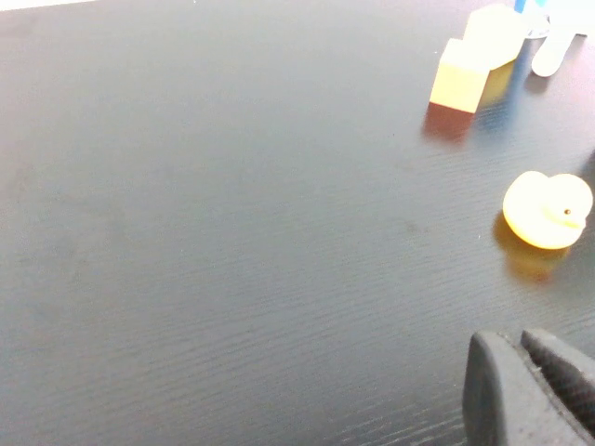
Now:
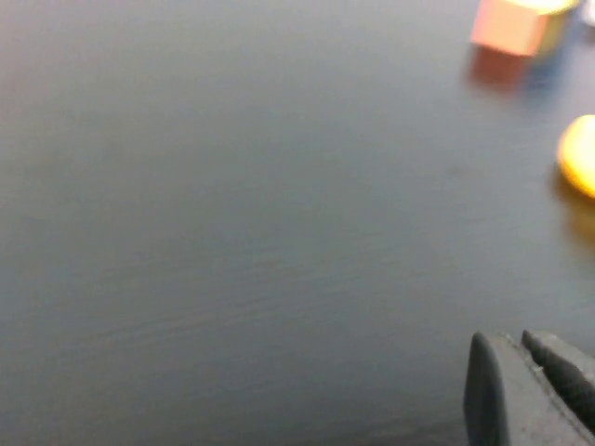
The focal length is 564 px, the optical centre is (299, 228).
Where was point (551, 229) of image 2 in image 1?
[499, 274]
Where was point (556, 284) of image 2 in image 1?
[504, 325]
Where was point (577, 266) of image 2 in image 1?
[522, 306]
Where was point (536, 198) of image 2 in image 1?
[486, 247]
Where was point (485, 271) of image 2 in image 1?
[445, 318]
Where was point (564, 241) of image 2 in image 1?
[510, 284]
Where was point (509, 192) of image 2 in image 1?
[463, 244]
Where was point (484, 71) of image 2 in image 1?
[438, 130]
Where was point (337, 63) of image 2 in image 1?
[309, 134]
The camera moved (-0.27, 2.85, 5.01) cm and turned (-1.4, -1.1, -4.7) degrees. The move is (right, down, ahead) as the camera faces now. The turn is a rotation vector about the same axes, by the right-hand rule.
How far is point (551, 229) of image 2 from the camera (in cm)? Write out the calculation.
Same point in image 1: (499, 274)
Lens distortion: small
Without the rotation = (499, 274) rotated by (1.4, 1.1, 4.7) degrees = (507, 277)
Parallax in y = 277 − 229 = 48 px
Pixels from centre = 277 − 228 = 49 px
Depth = (focal length × move down − pixels from centre × move ahead) ÷ parallax = (564 × 2.85 − 49 × 5.01) ÷ 48 = (1607.4 − 245.49) ÷ 48 = 1361.91 ÷ 48 = 28.4 cm
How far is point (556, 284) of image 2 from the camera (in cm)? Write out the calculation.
Same point in image 1: (504, 325)
Lens distortion: small
Without the rotation = (504, 325) rotated by (1.4, 1.1, 4.7) degrees = (507, 328)
Parallax in x = 507 − 556 = -49 px
Pixels from centre = 507 − 299 = 208 px
Depth = (focal length × move right − pixels from centre × move ahead) ÷ parallax = (564 × (-0.27) − 208 × 5.01) ÷ (-49) = (-152.28 − 1042.08) ÷ (-49) = -1194.36 ÷ (-49) = 24.4 cm
